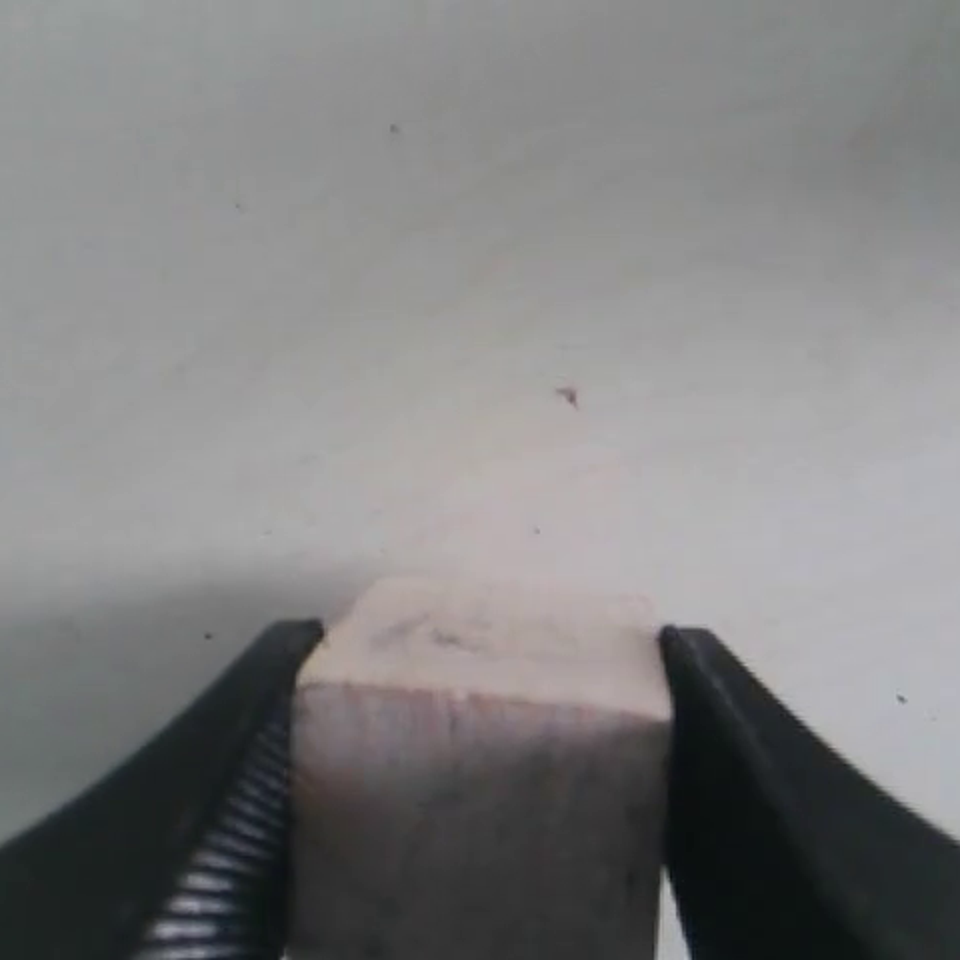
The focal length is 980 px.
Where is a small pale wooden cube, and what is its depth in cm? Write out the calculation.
Location: (481, 735)
Edge pixels: (295, 768), (665, 776)
Apparent size = sqrt((665 - 295)^2 + (776 - 768)^2) = 370 px
True size ≈ 3.6 cm
Depth = focal length * true size / apparent size = 980 * 3.6 / 370 = 9.5 cm
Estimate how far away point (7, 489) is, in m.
0.147
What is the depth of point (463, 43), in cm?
12.7
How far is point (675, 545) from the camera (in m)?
0.154
